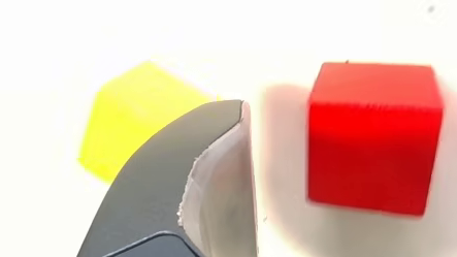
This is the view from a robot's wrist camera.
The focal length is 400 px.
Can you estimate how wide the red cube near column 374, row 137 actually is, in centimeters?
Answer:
4.0 centimeters
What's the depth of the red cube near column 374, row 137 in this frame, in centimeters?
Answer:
12.8 centimeters
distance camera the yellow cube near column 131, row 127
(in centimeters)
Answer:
15.1 centimeters
